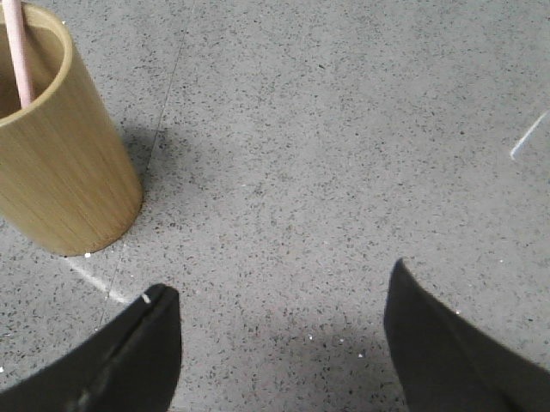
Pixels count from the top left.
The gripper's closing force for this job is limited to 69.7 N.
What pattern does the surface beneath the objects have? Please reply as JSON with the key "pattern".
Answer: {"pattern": "speckled"}
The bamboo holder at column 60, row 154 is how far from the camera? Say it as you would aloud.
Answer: eight inches
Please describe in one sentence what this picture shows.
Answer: A tan, bamboo-like cup holding a thin pink stick stands at the upper left of a grey speckled surface, with two dark gripper fingers visible at the bottom.
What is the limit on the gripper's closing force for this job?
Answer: The closing force is limited to 69.7 N.
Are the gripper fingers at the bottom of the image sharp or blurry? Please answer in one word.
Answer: Blurry
